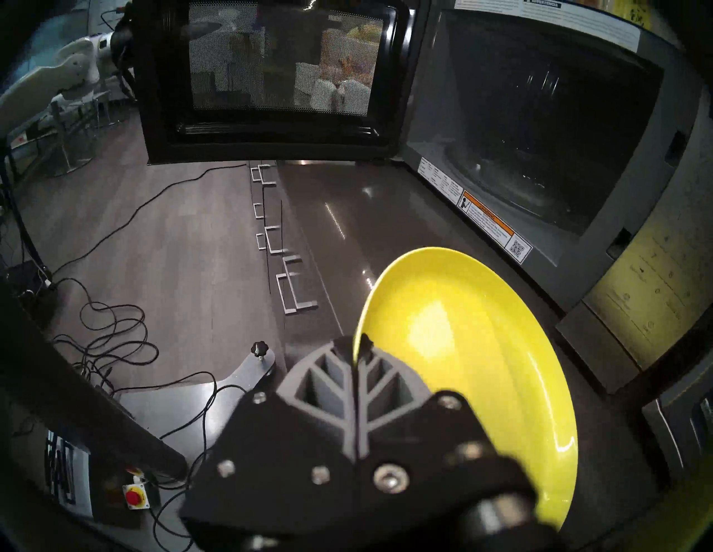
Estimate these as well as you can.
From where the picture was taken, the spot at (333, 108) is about 0.424 m away.
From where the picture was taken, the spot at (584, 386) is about 0.219 m away.
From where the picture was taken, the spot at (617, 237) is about 0.209 m away.
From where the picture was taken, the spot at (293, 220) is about 0.362 m away.
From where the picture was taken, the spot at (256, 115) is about 0.393 m away.
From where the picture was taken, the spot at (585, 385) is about 0.220 m away.
